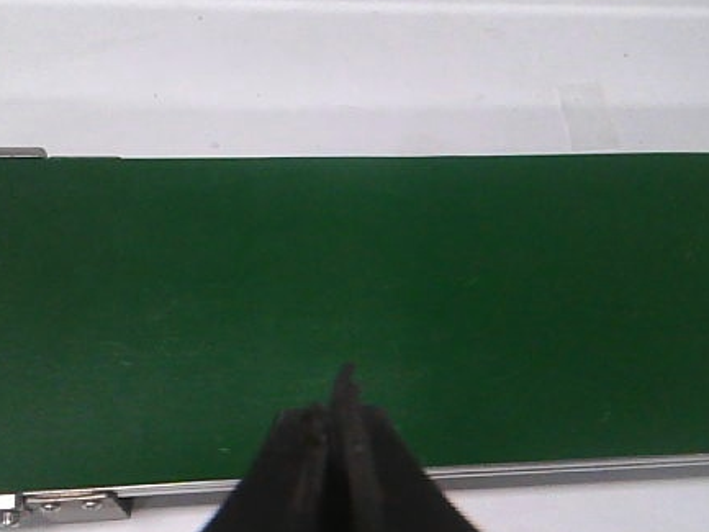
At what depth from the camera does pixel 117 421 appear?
12.69 inches

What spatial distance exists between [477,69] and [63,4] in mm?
252

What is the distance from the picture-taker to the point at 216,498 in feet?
1.231

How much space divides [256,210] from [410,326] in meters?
0.088

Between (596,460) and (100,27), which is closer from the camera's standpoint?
(596,460)

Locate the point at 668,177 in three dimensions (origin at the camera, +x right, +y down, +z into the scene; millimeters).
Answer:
(155, -44, 406)

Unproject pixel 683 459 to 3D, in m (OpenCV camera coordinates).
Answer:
(0.140, 0.082, 0.349)

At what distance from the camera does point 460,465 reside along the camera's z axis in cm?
33.4

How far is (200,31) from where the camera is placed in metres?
0.483

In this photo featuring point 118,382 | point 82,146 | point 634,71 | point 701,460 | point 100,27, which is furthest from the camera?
point 634,71

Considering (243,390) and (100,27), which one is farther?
(100,27)

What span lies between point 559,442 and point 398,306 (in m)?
0.089

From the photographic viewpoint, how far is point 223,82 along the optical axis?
1.546 feet

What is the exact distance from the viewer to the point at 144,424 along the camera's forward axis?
1.061 ft

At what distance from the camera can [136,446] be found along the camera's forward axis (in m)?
0.319

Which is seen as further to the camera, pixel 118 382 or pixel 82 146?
pixel 82 146

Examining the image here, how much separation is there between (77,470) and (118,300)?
7.3cm

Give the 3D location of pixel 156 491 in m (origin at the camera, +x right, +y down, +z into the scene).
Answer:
(-0.078, 0.089, 0.315)

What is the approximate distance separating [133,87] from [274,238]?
160 millimetres

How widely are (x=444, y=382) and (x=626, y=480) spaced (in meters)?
0.129

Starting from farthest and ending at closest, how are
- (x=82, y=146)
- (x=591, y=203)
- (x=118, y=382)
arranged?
(x=82, y=146) > (x=591, y=203) > (x=118, y=382)

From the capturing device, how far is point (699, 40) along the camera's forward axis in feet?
1.759

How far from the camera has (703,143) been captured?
1.649 feet
